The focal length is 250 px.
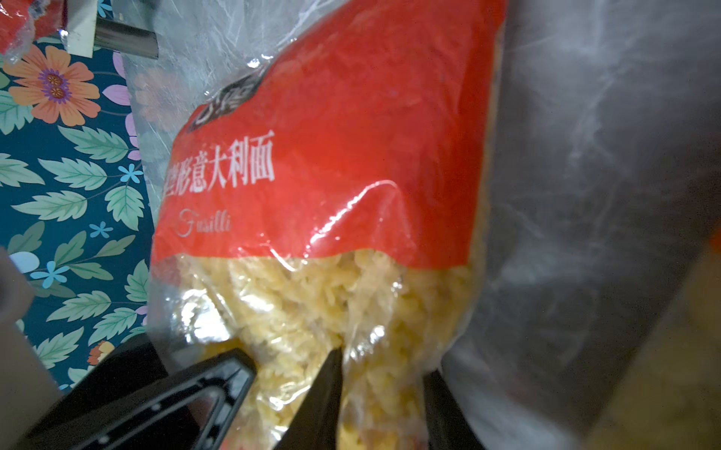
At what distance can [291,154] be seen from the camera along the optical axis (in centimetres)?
7.4

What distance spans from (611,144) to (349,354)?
0.298ft

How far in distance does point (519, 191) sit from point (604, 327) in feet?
0.143

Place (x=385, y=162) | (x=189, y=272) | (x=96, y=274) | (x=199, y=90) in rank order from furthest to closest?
(x=96, y=274), (x=199, y=90), (x=189, y=272), (x=385, y=162)

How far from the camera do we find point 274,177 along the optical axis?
7.8cm

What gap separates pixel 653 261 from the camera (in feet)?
0.211

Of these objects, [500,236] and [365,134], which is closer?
[365,134]

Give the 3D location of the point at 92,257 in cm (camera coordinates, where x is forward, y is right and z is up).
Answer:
(43.7, -49.6, -6.5)

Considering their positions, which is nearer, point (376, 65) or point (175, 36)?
point (376, 65)

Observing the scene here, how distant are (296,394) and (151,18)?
1.223 ft

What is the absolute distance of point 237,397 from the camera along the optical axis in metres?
0.104

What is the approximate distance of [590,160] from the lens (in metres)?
0.068

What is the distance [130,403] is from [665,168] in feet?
0.580

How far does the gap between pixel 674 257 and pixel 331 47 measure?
0.338 feet

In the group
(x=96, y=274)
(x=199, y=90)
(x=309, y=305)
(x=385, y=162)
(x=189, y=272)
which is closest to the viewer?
(x=385, y=162)

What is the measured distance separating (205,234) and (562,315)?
5.14 inches

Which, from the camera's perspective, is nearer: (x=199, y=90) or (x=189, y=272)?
(x=189, y=272)

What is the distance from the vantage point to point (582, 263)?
7.3cm

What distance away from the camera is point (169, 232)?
11.5 cm

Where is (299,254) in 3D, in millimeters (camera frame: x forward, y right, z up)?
(77, -24, -11)

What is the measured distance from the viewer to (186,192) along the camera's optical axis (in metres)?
0.109

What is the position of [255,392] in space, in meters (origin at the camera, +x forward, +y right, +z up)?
(0.109, -0.053, -0.072)

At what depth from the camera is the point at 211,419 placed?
10.1 centimetres
